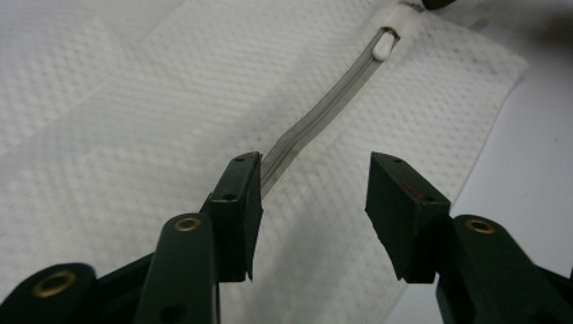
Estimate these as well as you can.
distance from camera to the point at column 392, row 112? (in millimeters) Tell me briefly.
Looks like 184 millimeters.
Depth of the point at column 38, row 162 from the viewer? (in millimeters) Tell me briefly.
Roughly 157 millimeters.
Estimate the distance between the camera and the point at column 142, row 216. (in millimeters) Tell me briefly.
149 millimeters.
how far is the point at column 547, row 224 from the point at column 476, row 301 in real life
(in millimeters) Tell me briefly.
I get 150 millimeters.
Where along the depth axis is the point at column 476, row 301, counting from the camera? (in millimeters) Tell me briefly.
The depth is 55 millimeters.
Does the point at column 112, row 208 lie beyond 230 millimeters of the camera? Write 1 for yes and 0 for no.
0
